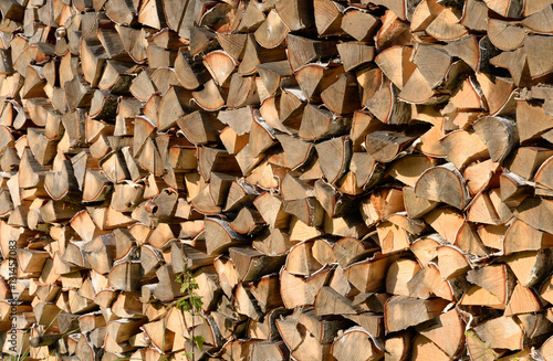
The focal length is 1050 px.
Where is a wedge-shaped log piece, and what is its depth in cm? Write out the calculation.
Pixel: (410, 311)
Opposite edges: (384, 317), (448, 303)
Apparent size = √((448 − 384)² + (317 − 303)²) = 66 px
True size ≈ 14.0 cm
Depth = focal length × true size / apparent size = 1050 × 14.0 / 66 = 222.7 cm
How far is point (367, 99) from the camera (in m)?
2.244
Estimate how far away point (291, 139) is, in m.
2.383
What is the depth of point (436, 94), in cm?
210.0
